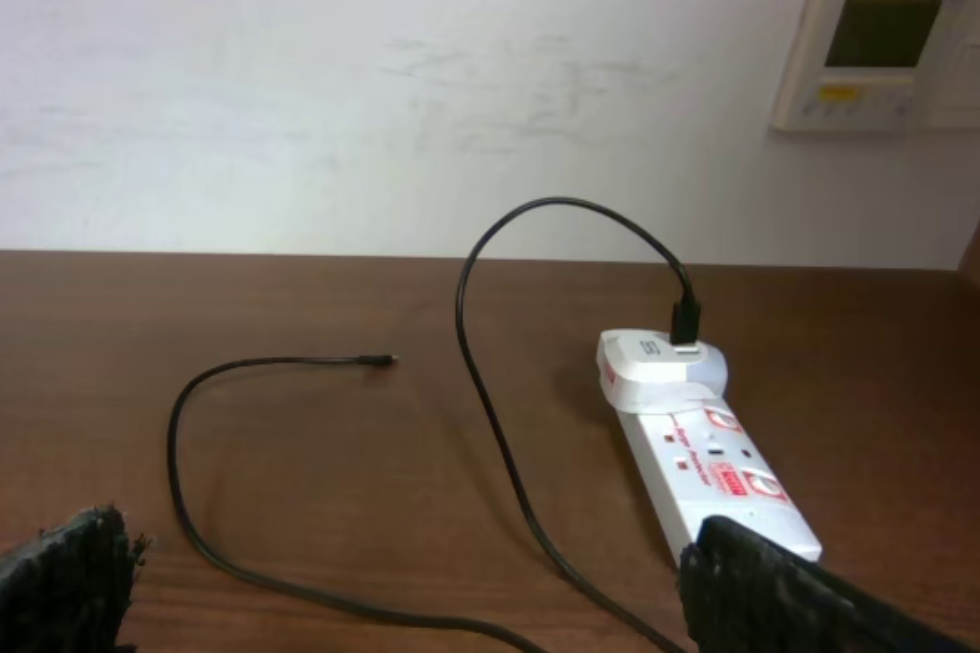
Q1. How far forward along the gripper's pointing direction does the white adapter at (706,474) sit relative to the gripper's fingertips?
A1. roughly 18.2 centimetres

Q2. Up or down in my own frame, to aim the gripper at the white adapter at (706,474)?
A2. down

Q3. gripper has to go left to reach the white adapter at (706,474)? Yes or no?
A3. no

